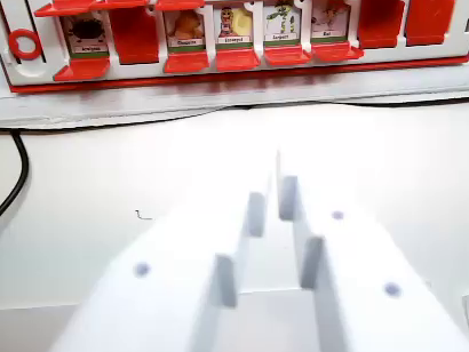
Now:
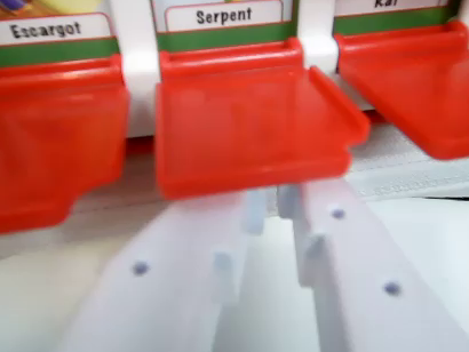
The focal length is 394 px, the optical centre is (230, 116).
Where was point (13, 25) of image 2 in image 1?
[225, 38]
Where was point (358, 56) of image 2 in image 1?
[317, 48]
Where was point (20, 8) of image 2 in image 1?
[228, 34]
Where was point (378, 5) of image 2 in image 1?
[324, 35]
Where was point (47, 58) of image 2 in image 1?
[234, 46]
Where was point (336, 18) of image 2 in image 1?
[311, 38]
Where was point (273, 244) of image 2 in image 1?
[293, 114]
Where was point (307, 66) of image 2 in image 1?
[303, 51]
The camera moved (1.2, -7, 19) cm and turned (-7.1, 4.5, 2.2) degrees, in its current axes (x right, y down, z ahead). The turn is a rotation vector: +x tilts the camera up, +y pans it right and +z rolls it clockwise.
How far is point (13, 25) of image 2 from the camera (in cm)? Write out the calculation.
Same point in image 1: (225, 38)
Lens distortion: small
Without the rotation = (225, 38) rotated by (7.1, -4.5, -2.2) degrees = (189, -14)
Parallax in x = 189 - 13 = 176 px
Pixels from centre = 189 - 230 = -41 px
Depth = (focal length * move right - pixels from centre * move ahead) / parallax = (394 * 1.2 - (-41) * 19) / 176 = (472.8 - (-779)) / 176 = 1251.8 / 176 = 7.1 cm
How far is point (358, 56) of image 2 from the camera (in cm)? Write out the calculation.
Same point in image 1: (317, 48)
Lens distortion: small
Without the rotation = (317, 48) rotated by (7.1, -4.5, -2.2) degrees = (283, -5)
Parallax in x = 283 - 358 = -75 px
Pixels from centre = 283 - 230 = 53 px
Depth = (focal length * move right - pixels from centre * move ahead) / parallax = (394 * 1.2 - 53 * 19) / (-75) = (472.8 - 1007) / (-75) = -534.2 / (-75) = 7.1 cm
